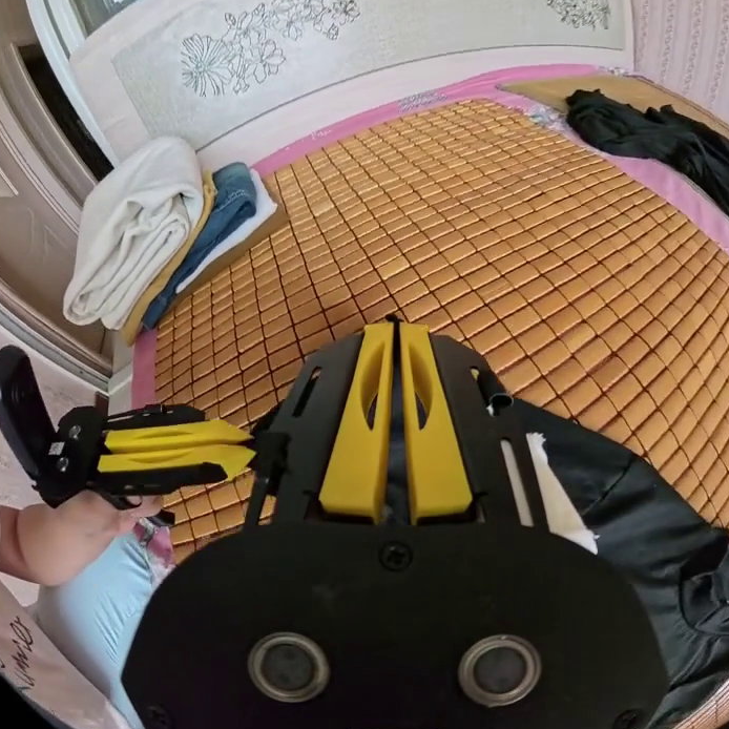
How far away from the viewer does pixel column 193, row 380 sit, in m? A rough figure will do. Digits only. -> 0.33
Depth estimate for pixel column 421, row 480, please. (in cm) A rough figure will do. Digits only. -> 7
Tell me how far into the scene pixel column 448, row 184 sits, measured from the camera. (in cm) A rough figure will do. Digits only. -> 35
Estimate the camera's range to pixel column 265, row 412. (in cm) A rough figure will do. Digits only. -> 28
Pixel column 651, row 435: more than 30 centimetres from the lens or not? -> no
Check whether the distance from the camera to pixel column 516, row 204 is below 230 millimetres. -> no
